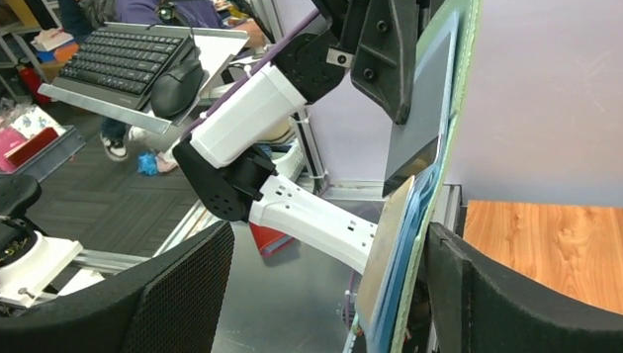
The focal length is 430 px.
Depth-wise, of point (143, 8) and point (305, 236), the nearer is point (305, 236).
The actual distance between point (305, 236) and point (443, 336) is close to 0.44 m.
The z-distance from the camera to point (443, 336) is 0.12 m.
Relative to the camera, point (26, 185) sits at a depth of 1.81 m.
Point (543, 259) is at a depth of 0.65 m.
